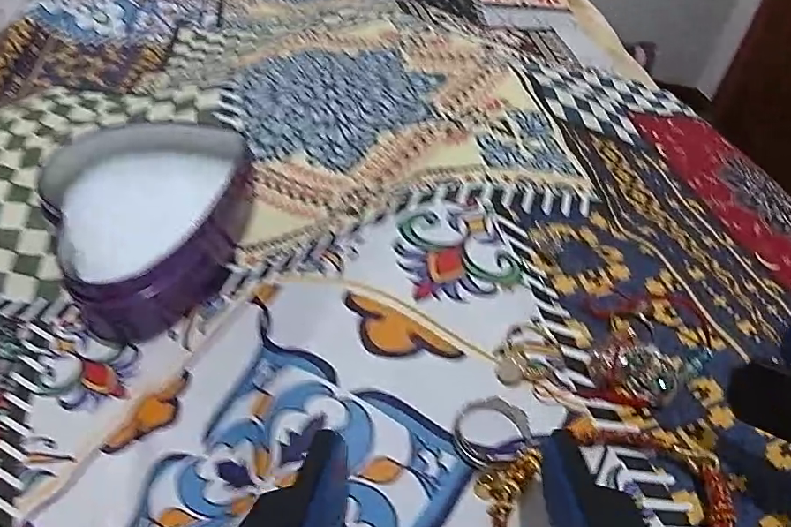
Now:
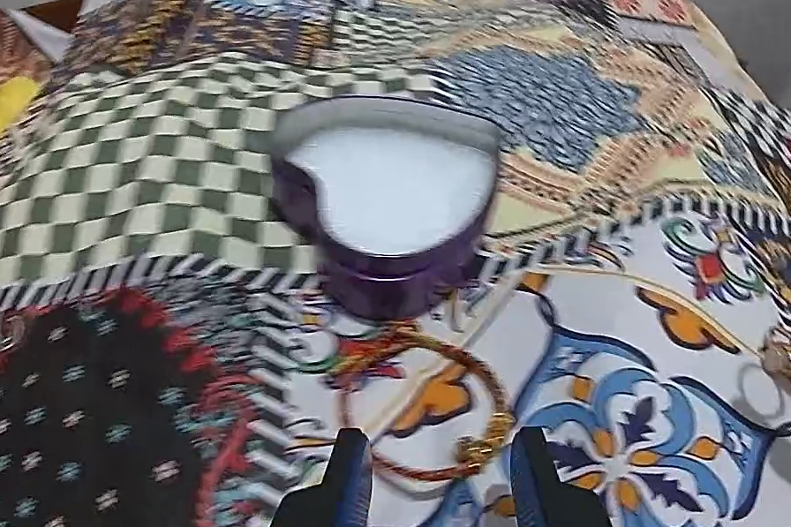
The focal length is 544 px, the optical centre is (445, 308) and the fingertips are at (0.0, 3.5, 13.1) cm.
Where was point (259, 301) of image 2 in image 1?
[26, 331]
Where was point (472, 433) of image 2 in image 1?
[167, 450]
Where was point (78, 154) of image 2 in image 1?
out of view
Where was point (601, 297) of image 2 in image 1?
[312, 306]
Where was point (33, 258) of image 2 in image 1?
out of view
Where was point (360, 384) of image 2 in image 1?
[90, 404]
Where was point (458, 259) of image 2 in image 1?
[190, 276]
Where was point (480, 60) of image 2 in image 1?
[277, 67]
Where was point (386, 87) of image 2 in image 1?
[174, 108]
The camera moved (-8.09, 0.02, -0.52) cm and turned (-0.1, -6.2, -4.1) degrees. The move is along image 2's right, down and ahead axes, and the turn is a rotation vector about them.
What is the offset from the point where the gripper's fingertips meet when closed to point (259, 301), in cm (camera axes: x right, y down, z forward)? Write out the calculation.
Match in image 1: (26, 331)
Lens distortion: too large to triangulate
Depth by eye ≈ 19.4 cm
Right of the camera ≈ -6.9 cm
Down from the camera ≈ -0.3 cm
From the fingertips = (right, down, depth) − fingertips = (-6.9, -0.3, 19.4) − (0.0, 3.5, 13.1) = (-6.9, -3.8, 6.3) cm
Between the fingers? no
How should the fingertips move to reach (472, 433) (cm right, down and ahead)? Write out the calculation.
Match in image 1: (167, 450)
Lens distortion: too large to triangulate
Depth by eye ≈ 16.3 cm
Right of the camera = (x − centre x) × depth ÷ focal length = (472 − 445) × 16.3 ÷ 544 = 0.8 cm
Down from the camera = (y − centre y) × depth ÷ focal length = (433 − 308) × 16.3 ÷ 544 = 3.7 cm
From the fingertips = (right, down, depth) − fingertips = (0.8, 3.7, 16.3) − (0.0, 3.5, 13.1) = (0.8, 0.2, 3.2) cm
Between the fingers? no
